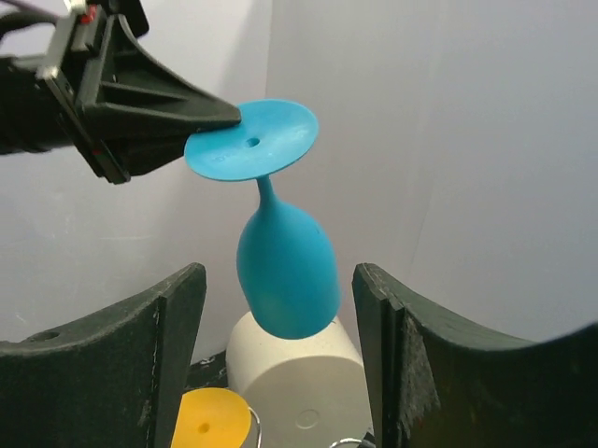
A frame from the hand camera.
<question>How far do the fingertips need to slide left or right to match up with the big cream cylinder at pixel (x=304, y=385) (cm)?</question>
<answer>Right 1.6 centimeters</answer>
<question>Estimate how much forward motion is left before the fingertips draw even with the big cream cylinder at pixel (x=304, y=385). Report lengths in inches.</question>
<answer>3.2 inches</answer>
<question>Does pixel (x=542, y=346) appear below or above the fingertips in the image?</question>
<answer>Below</answer>
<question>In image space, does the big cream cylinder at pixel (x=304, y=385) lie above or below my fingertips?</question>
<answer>Below</answer>
